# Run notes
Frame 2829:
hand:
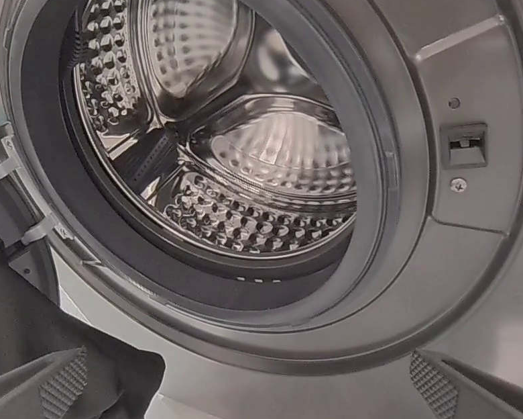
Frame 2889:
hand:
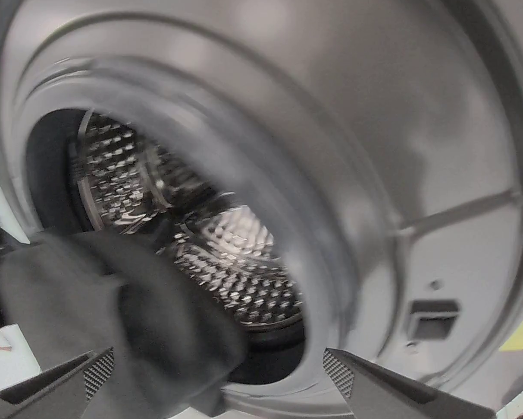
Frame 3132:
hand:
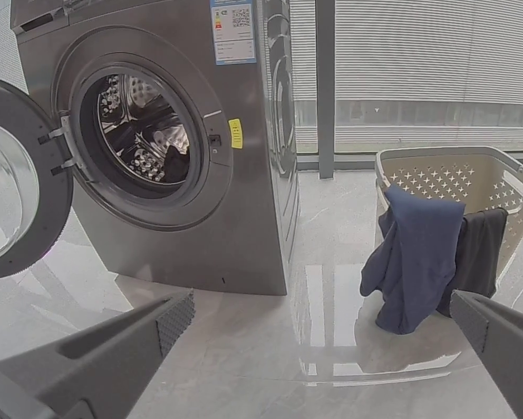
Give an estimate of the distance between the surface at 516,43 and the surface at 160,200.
They're about 61.7 in apart.

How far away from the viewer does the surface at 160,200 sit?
The surface at 160,200 sits about 24.4 in away.

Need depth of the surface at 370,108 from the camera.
44.1 in or so.

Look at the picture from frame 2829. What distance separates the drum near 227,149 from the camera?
It's about 22.3 in away.

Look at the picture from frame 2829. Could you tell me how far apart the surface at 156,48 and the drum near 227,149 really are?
About 8.0 in.

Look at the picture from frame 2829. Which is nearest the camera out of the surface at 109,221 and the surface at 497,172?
The surface at 497,172, by the look of it.

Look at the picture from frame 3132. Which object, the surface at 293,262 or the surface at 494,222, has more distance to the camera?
The surface at 293,262, by depth.

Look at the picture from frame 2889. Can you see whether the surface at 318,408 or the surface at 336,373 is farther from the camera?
The more distant is the surface at 318,408.

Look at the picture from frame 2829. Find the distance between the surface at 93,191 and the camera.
The camera is 13.7 in from the surface at 93,191.

